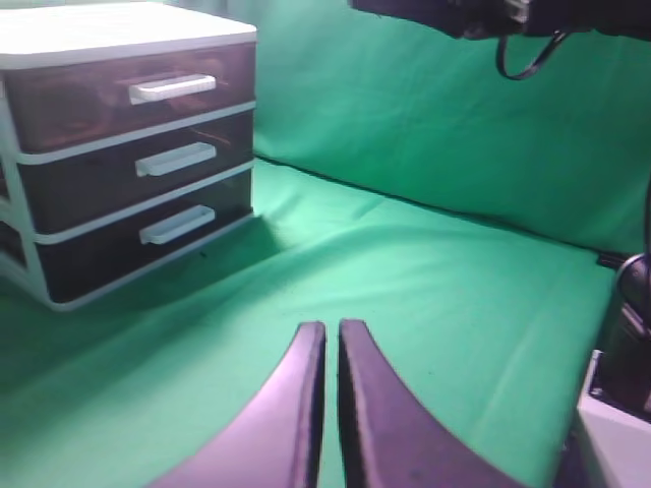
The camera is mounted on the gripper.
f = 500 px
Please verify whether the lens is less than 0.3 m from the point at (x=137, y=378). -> no
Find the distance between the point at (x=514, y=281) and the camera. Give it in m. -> ~0.69 m
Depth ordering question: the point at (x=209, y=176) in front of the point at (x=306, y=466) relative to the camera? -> no
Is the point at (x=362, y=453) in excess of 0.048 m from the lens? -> yes
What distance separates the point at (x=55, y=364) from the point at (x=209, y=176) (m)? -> ~0.28 m
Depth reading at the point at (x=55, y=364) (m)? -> ~0.47 m
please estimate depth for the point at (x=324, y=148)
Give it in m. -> ~0.92 m
